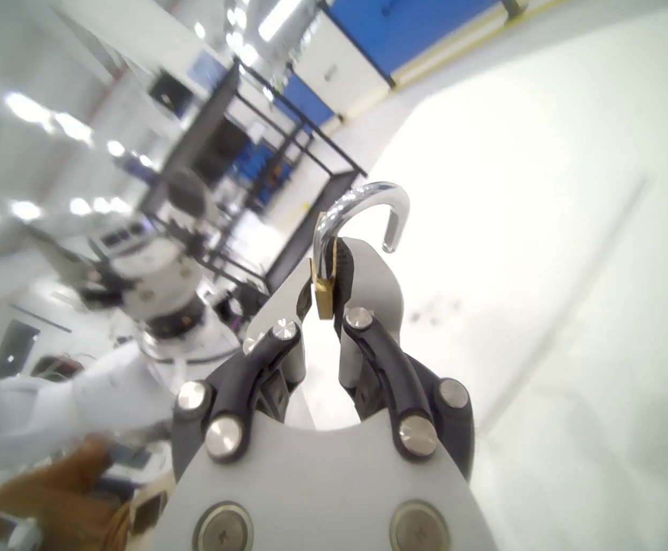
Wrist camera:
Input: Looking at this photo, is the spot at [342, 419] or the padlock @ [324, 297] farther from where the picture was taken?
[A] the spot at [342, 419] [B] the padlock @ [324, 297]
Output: A
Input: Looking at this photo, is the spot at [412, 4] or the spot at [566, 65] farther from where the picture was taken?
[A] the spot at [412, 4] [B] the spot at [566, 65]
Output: A
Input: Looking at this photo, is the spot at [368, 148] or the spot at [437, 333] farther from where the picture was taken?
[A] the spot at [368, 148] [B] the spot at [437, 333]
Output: A
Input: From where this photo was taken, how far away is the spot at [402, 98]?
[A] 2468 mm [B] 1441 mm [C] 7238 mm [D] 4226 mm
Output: A
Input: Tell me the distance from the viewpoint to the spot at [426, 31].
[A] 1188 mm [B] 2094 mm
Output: B
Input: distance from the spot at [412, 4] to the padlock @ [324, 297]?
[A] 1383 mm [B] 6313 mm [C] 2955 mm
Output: C
